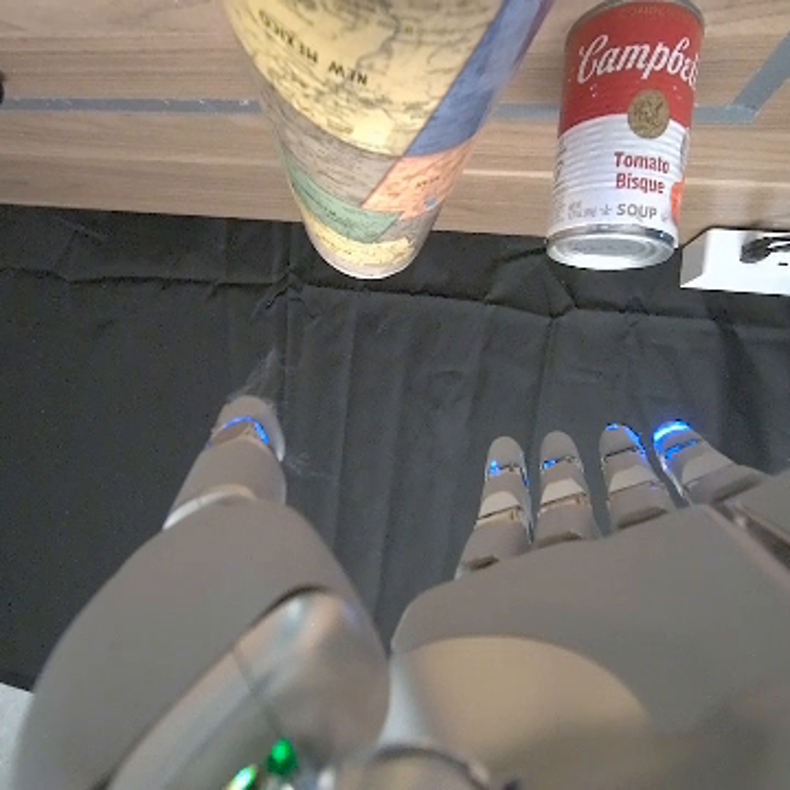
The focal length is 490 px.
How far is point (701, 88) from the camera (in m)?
0.28
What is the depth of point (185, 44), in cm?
29.5
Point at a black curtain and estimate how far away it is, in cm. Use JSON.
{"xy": [115, 374], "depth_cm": 83.6}
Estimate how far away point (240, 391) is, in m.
0.79
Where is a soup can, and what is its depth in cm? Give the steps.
Position in the image: (622, 132)
Edge pixels: (561, 126), (689, 141)
Apparent size = √((689 − 561)² + (141 − 126)²) = 129 px
Physical size ≈ 6.1 cm
Depth = focal length × physical size ÷ apparent size = 490 × 6.1 ÷ 129 = 23.2 cm
